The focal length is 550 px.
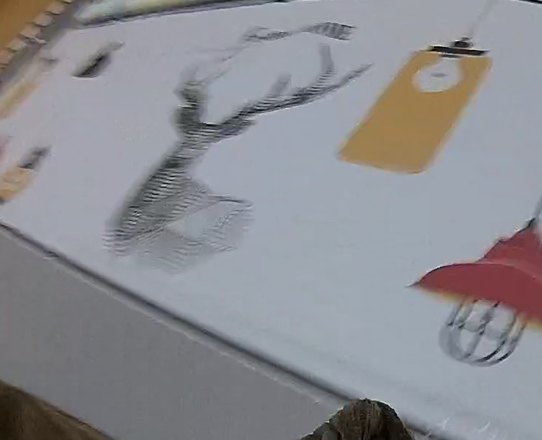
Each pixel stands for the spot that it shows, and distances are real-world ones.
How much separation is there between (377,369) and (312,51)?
0.291m

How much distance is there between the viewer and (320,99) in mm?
386

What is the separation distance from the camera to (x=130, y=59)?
0.612 metres

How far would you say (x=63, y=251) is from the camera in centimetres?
41.6

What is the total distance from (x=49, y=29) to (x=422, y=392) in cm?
94.0

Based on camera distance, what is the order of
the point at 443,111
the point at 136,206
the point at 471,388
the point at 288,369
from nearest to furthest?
1. the point at 471,388
2. the point at 288,369
3. the point at 443,111
4. the point at 136,206

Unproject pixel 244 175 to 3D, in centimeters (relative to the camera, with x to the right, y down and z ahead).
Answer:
(-1.8, -3.0, 36.7)

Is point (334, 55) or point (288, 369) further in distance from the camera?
point (334, 55)

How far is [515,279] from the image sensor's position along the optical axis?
0.231m

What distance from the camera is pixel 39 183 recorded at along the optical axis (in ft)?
1.704

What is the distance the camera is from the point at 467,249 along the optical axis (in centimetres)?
25.4

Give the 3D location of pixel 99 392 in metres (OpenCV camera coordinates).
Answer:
(-0.105, 0.098, 0.305)

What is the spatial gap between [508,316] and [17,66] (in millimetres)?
911

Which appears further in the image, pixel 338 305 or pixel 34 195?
pixel 34 195

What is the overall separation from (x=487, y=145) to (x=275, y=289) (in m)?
0.144

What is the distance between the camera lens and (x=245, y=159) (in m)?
0.378

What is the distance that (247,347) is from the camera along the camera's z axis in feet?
0.905

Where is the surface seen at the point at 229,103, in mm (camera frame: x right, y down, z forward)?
(-35, -95, 439)

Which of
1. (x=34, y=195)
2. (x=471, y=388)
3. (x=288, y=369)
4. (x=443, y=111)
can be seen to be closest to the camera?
(x=471, y=388)

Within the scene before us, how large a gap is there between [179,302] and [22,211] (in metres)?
0.271

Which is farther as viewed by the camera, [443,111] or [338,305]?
[443,111]

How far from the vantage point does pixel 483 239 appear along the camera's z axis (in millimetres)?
253

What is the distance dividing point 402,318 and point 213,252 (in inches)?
5.17
